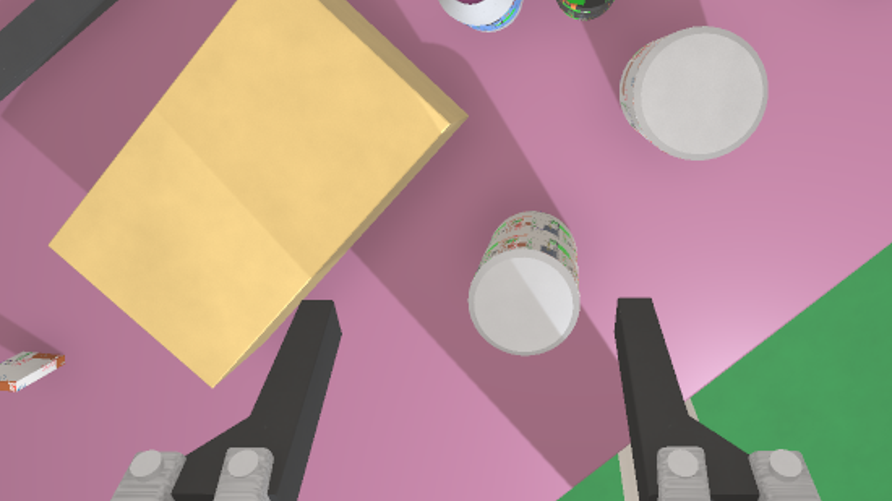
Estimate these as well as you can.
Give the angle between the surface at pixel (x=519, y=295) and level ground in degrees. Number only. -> 0
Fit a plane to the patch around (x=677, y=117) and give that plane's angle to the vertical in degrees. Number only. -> 90
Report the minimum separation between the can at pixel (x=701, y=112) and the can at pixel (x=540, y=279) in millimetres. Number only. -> 85
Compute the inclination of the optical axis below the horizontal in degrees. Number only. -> 72
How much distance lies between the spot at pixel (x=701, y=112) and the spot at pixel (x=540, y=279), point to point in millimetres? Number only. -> 130
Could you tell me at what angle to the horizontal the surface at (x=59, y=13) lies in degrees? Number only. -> 0
